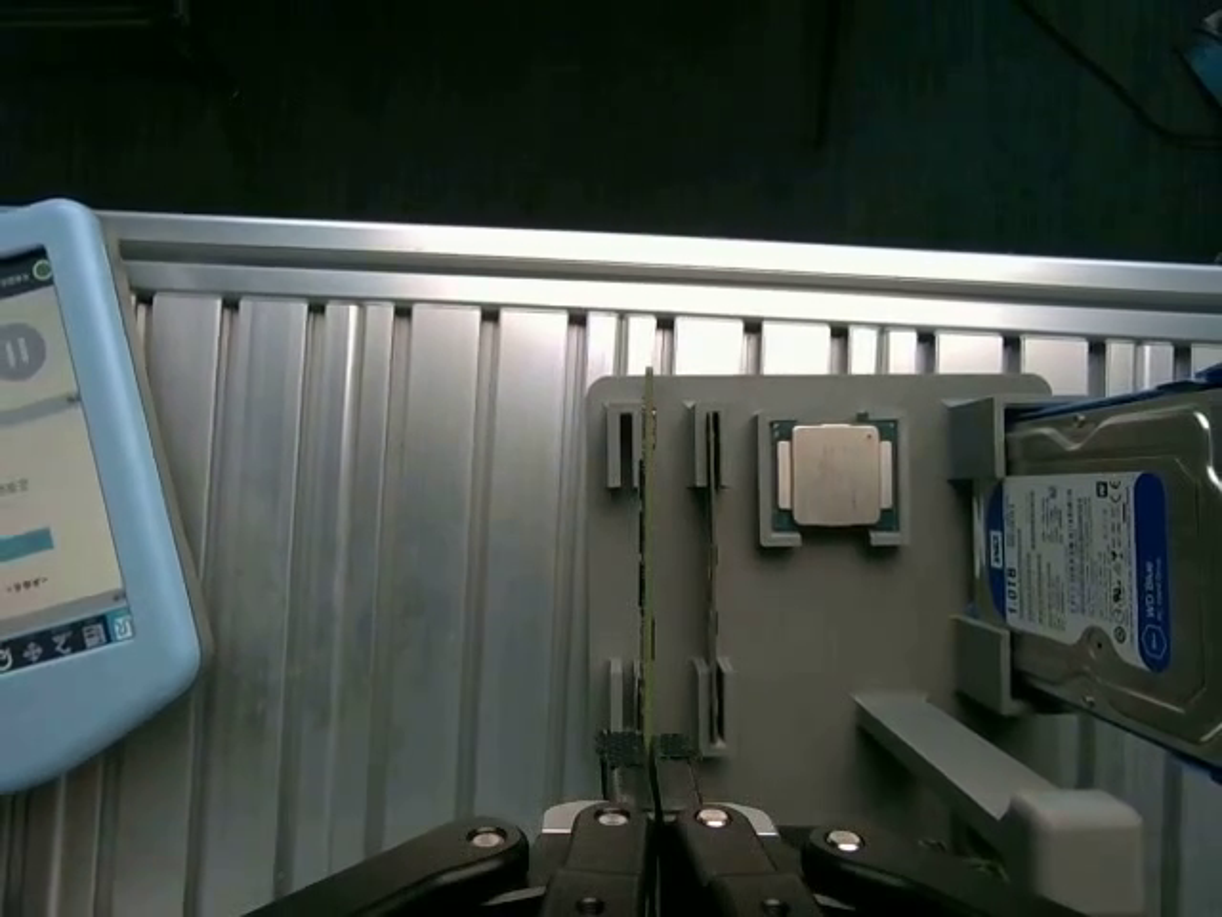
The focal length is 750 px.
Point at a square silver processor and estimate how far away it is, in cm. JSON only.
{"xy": [837, 463], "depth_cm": 32.0}
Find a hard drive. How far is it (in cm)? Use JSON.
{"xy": [1100, 524], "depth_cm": 24.3}
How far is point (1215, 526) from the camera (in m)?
0.20
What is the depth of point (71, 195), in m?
1.18
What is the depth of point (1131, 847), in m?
0.19
